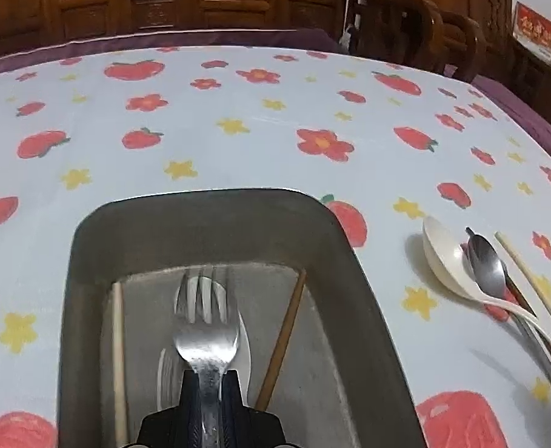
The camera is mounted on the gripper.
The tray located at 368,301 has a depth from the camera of 5.9 inches.
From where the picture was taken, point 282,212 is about 7.5 inches away.
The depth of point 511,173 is 15.6 inches.
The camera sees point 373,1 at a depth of 34.0 inches.
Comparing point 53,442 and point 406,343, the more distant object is point 406,343.
